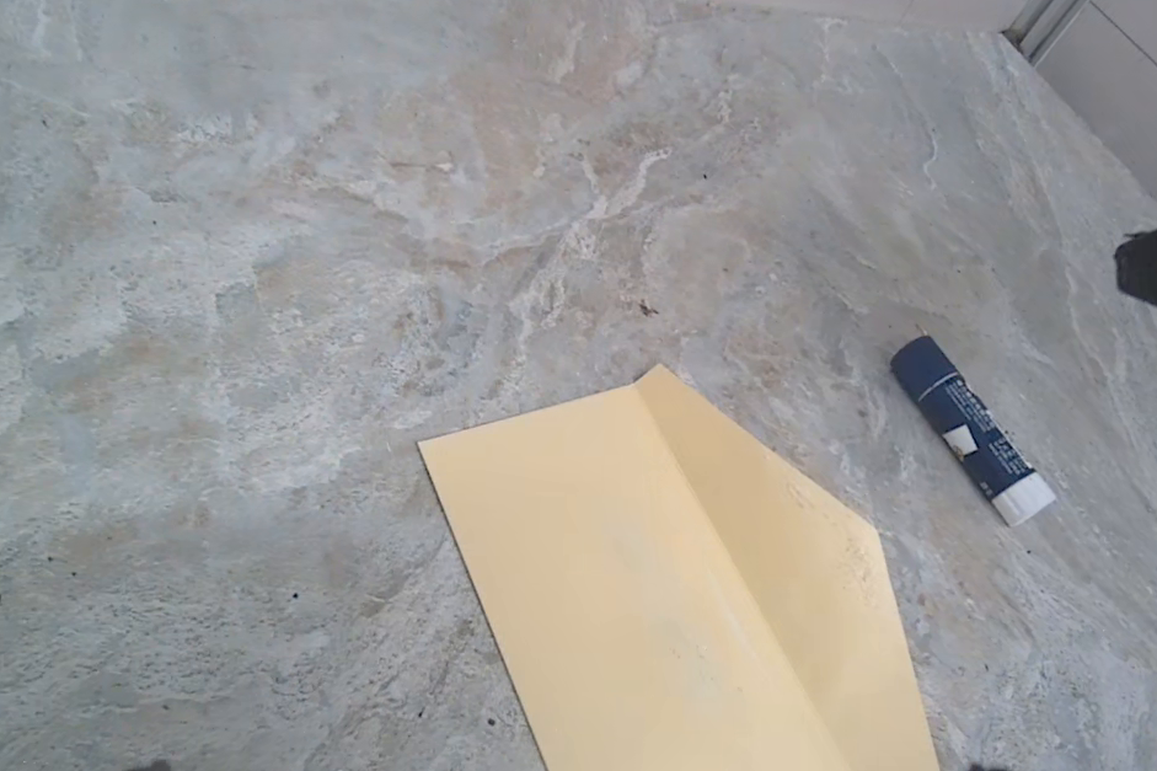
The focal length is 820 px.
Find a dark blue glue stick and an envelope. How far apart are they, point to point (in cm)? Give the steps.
Dark blue glue stick: pixel (927, 373), depth ≈ 43.3 cm
Envelope: pixel (681, 583), depth ≈ 33.7 cm
Offset in the image plane ≈ 16.2 cm
Depth offset = 43.3 - 33.7 = 9.6 cm
Distance = √(offset in the image plane² + depth offset²) = √(16.2² + 9.6²) = 18.8 cm
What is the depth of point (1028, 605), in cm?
38.6
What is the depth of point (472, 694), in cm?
28.9
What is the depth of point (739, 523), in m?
0.353
